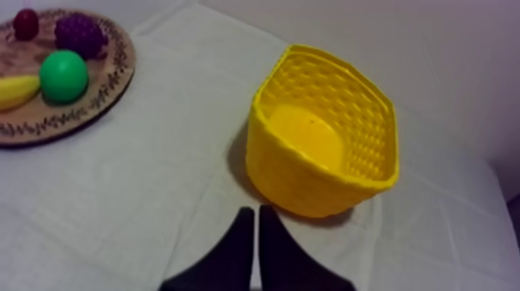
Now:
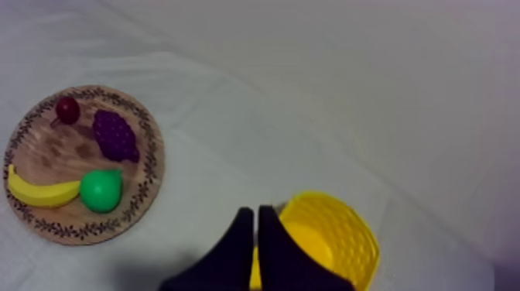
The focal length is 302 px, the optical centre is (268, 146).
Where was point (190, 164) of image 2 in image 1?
[163, 59]
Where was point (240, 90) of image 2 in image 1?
[203, 8]
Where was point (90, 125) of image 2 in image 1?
[51, 39]
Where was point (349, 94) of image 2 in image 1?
out of view
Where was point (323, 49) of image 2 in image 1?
out of view
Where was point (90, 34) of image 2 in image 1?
out of view
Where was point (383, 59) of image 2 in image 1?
out of view
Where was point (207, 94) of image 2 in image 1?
[171, 10]
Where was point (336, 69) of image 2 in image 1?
out of view
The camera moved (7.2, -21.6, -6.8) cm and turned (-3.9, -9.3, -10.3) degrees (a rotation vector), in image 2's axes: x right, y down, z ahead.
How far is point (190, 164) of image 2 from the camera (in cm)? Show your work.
Same point in image 1: (163, 59)
Lens distortion: too large to triangulate
Depth ≈ 50.7 cm
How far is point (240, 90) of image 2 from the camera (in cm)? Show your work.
Same point in image 1: (203, 8)
Lens distortion: too large to triangulate
Depth ≈ 61.6 cm
